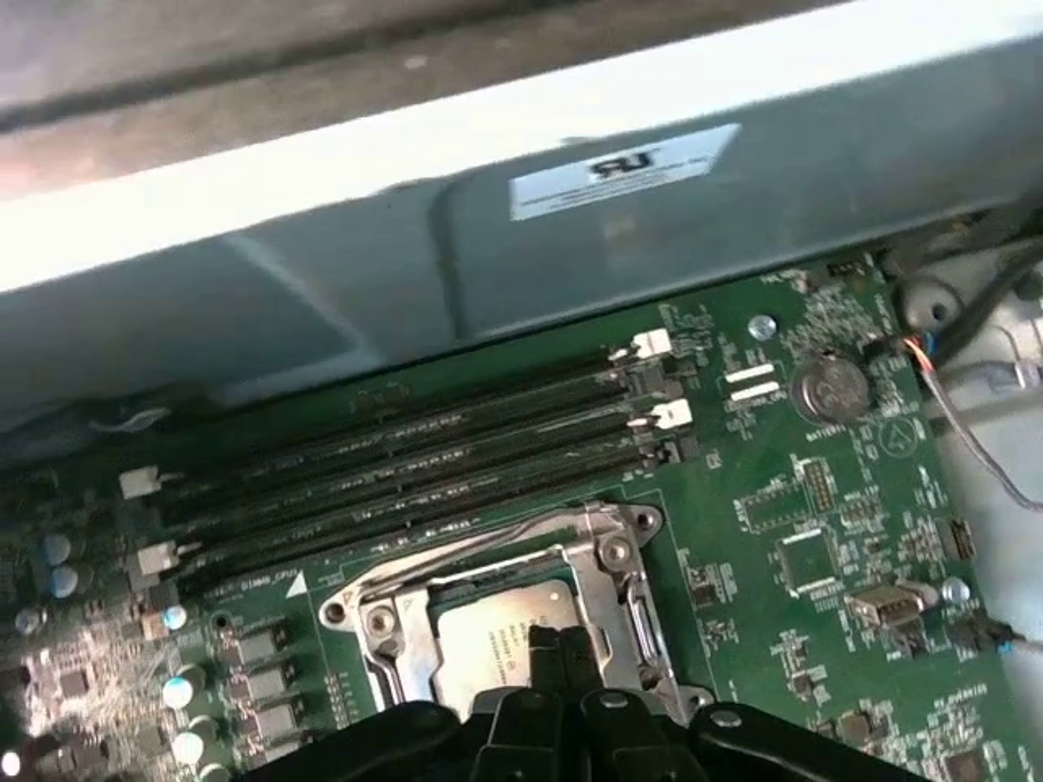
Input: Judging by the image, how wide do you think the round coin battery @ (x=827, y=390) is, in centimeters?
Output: 2.3 centimeters
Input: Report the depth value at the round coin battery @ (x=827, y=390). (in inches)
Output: 7.6 inches
